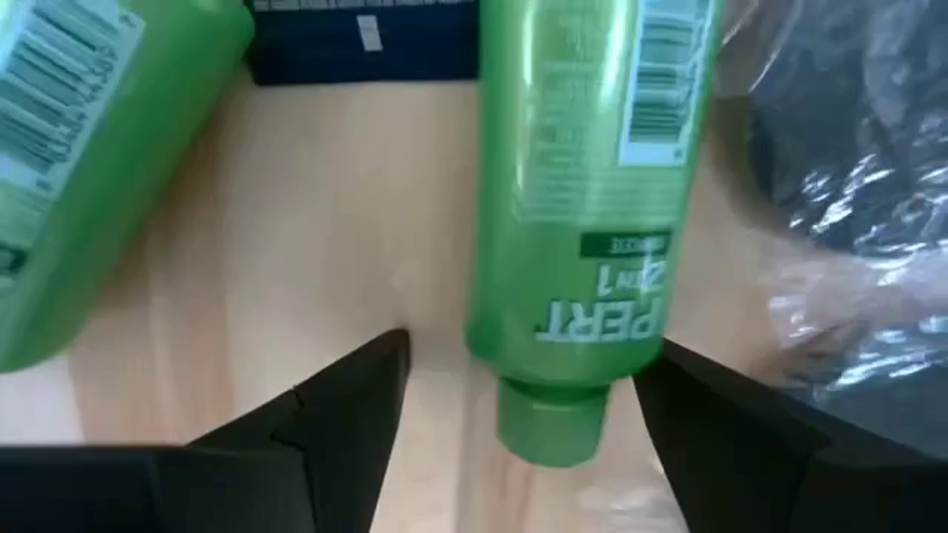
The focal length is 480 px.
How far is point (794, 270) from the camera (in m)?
0.10
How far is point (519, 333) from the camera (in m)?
0.08
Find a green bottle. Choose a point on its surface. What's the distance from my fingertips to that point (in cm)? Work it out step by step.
Where the fingertips would meet: pixel (521, 351), depth ~ 10.9 cm
Green bottle: pixel (597, 65), depth ~ 6.5 cm
Forward = object depth - fingertip depth = 6.5 - 10.9 = -4.4 cm
Right of the fingertips ~ 0.6 cm
Down from the fingertips ~ -4.6 cm
Distance = sqrt(forward**2 + right**2 + down**2) = sqrt((-4.4)**2 + 0.6**2 + (-4.6)**2) = 6.4 cm
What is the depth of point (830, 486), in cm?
5.4
